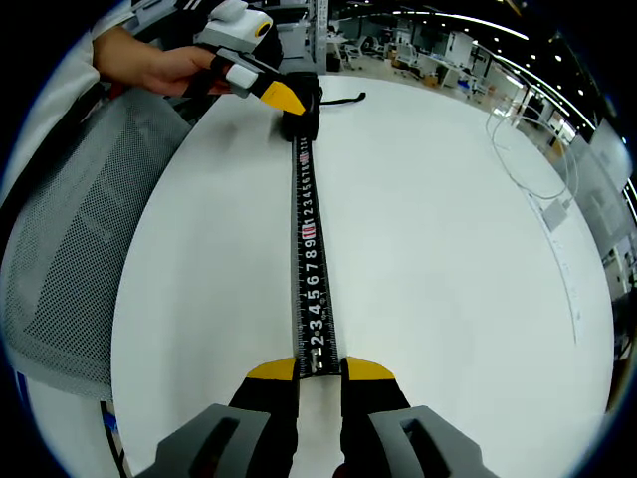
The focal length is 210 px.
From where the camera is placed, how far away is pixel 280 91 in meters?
0.181

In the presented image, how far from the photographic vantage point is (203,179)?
0.207 metres

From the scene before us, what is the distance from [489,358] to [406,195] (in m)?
0.178

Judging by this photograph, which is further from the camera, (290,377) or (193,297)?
(193,297)

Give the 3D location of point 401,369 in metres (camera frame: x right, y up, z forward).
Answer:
(0.056, -0.082, 0.125)

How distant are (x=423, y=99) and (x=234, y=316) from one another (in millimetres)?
571

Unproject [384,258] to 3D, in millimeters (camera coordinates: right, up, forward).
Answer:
(51, -4, 164)

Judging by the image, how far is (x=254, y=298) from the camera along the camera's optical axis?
14.7 cm

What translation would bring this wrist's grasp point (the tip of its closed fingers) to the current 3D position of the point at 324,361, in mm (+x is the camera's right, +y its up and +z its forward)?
(-2, 0, -16)

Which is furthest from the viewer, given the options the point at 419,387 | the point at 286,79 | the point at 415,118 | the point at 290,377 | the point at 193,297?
the point at 415,118

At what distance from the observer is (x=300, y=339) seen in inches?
4.85

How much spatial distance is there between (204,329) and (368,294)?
0.126m

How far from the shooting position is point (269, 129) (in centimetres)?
25.6

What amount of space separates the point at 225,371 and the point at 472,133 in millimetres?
537

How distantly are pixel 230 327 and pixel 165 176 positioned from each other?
230 millimetres

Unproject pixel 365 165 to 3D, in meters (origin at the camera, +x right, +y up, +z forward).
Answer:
(0.049, 0.098, 0.217)

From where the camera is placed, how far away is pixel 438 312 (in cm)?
14.4

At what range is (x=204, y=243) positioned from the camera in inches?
6.58

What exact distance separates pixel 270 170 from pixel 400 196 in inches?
5.50

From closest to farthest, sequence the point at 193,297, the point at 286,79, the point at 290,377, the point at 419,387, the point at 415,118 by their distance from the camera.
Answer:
the point at 290,377
the point at 419,387
the point at 193,297
the point at 286,79
the point at 415,118

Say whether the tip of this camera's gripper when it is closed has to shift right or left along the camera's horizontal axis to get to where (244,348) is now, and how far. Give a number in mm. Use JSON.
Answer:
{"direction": "left", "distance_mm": 58}

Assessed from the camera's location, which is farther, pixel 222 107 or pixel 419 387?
pixel 222 107

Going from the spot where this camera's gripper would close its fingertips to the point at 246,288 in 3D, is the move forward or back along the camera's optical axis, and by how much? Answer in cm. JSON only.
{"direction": "forward", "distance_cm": 2.4}

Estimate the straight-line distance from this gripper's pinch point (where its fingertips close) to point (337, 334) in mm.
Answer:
15

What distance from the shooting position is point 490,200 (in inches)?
8.15

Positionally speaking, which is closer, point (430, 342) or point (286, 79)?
point (430, 342)

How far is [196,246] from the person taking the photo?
0.542 feet
